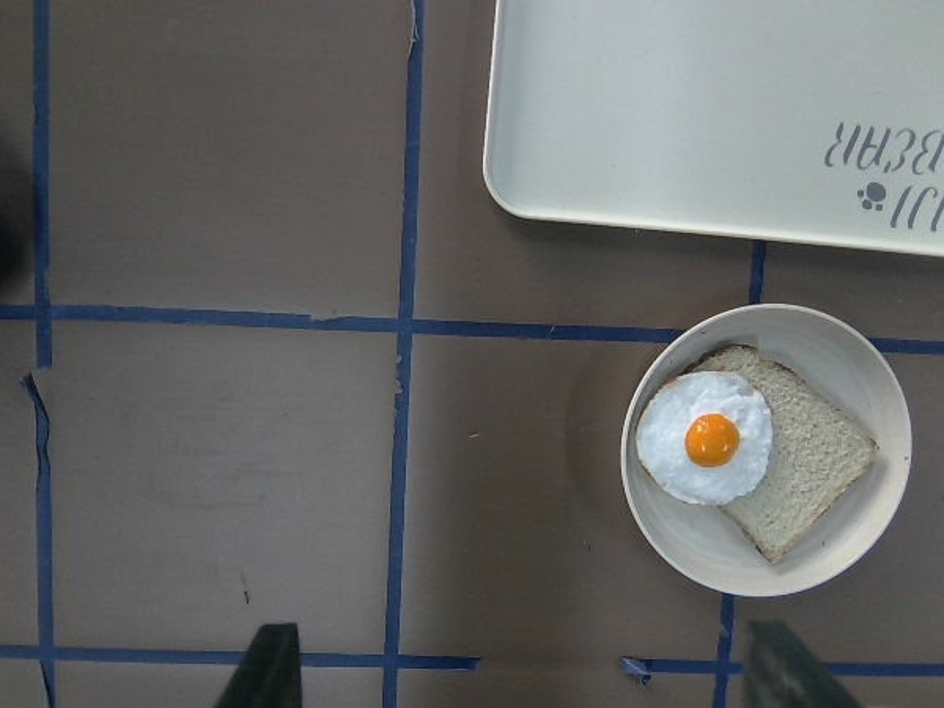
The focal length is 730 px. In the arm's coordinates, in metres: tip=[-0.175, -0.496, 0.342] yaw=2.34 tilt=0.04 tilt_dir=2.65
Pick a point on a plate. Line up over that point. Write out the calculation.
Plate: at (683, 535)
Where the gripper would land: (457, 416)
Offset right in the picture ≈ 0.157 m
Offset up in the picture ≈ -0.084 m
Picture right, in the arm's axes = (cos(yaw), sin(yaw)) = (cos(2.34), sin(2.34)) = (-0.696, 0.718)
Picture up, in the arm's axes = (-sin(yaw), cos(yaw)) = (-0.718, -0.696)
Move = offset right × picture right + offset up × picture up = 0.157 × (-0.696, 0.718) + (-0.084) × (-0.718, -0.696) = (-0.049, 0.171) m
Target = tip + move = (-0.175, -0.496) + (-0.049, 0.171) = (-0.224, -0.325) m
Length of the move = √((-0.049)² + 0.171²) = 0.178 m
Lined up before moving (within 0.02 m)? 0.178 ≥ 0.02, so no
